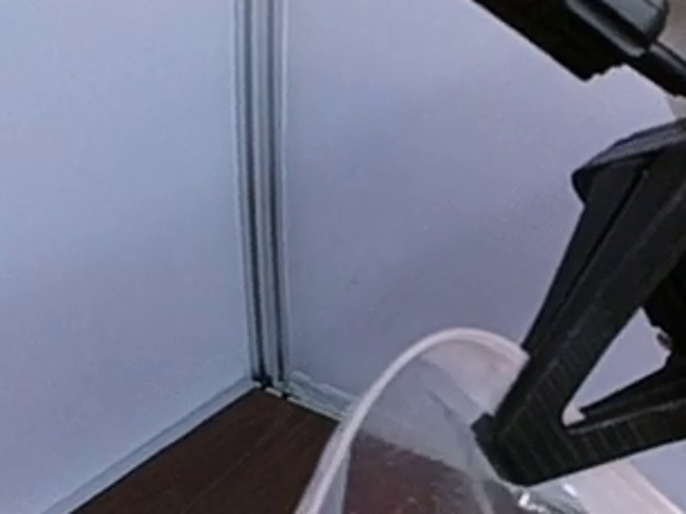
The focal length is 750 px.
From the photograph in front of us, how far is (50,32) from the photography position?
21.05 inches

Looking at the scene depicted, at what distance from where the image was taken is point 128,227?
63.3cm

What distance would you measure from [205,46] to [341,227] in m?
0.211

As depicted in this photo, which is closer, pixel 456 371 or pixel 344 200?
pixel 456 371

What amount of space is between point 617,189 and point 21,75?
19.04 inches

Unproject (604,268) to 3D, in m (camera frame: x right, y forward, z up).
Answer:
(0.054, 0.150, -0.002)

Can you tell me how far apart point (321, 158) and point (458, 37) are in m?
0.178

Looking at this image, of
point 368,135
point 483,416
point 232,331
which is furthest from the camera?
point 232,331

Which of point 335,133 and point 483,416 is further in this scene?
point 335,133

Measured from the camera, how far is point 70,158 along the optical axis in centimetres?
57.3

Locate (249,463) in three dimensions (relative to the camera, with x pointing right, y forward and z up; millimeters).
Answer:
(-84, 642, -179)

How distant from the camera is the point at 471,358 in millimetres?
154

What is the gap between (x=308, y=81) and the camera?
0.679m

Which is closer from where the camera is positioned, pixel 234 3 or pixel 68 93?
pixel 68 93

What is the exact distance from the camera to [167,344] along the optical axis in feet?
2.256

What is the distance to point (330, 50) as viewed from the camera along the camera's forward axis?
65.6cm

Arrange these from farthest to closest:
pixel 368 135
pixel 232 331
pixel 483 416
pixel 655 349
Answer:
pixel 232 331
pixel 368 135
pixel 655 349
pixel 483 416

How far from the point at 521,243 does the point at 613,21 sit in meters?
0.464

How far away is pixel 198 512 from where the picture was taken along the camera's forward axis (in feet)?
1.900

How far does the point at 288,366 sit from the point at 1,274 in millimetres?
344

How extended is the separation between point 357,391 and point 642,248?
627 mm

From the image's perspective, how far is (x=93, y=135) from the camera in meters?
0.586

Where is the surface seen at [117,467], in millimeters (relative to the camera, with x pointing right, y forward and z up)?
(-204, 635, -183)
